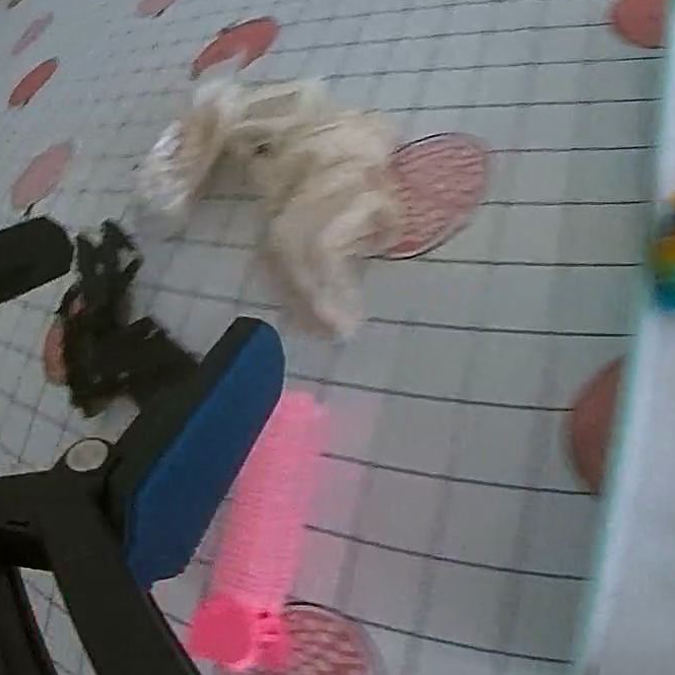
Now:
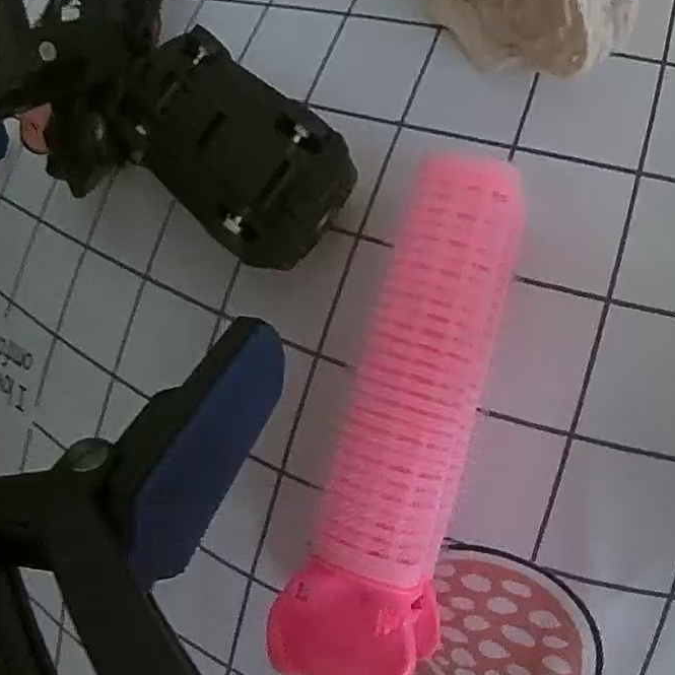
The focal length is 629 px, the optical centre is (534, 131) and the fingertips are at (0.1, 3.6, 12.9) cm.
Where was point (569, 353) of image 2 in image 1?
[349, 494]
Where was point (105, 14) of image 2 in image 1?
[95, 300]
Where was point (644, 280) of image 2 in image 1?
[390, 452]
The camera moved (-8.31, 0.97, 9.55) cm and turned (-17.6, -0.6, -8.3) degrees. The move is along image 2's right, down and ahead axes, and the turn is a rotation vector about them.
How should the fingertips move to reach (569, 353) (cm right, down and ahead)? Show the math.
In image 1: (349, 494)
Lens distortion: too large to triangulate
Estimated depth ≈ 12.4 cm
Right of the camera ≈ 0.7 cm
Down from the camera ≈ 4.6 cm
From the fingertips = (right, down, depth) - fingertips = (0.7, 4.6, 12.4) - (0.1, 3.6, 12.9) = (0.6, 1.0, -0.5) cm
If I closed now, would that point be between the fingertips? yes
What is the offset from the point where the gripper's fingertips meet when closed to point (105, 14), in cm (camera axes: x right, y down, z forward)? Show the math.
In image 1: (95, 300)
Lens distortion: too large to triangulate
Estimated depth ≈ 14.8 cm
Right of the camera ≈ -12.4 cm
Down from the camera ≈ -3.4 cm
From the fingertips = (right, down, depth) - fingertips = (-12.4, -3.4, 14.8) - (0.1, 3.6, 12.9) = (-12.5, -7.0, 1.9) cm
If I closed now, would that point be between the fingertips? no
